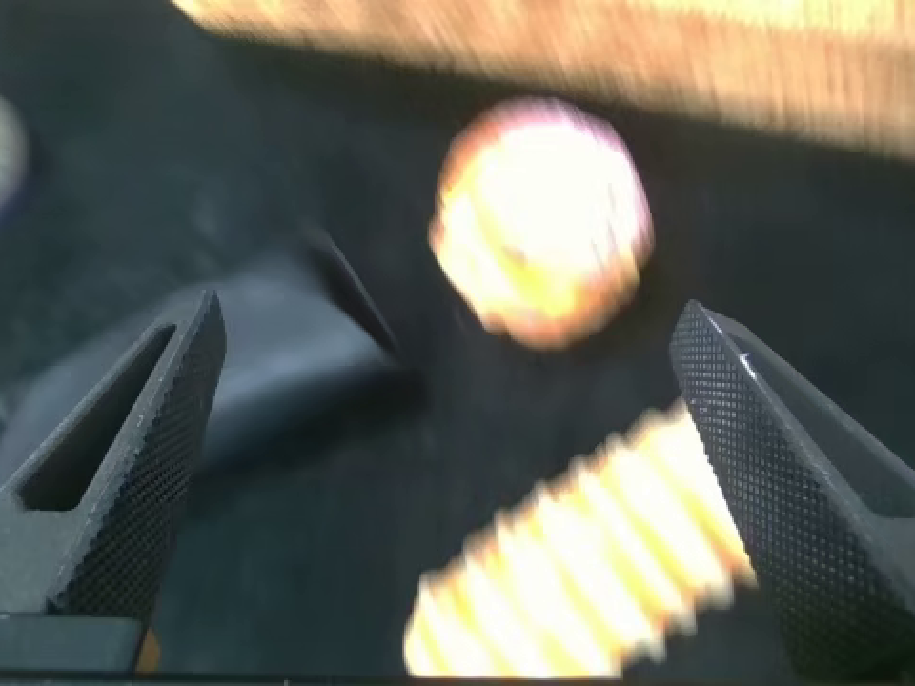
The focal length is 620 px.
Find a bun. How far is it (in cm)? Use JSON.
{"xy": [538, 218], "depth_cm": 19.4}
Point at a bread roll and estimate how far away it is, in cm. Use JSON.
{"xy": [597, 561], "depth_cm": 20.4}
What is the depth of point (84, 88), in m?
0.273
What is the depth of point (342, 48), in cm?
26.1
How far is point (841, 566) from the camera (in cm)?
7.3
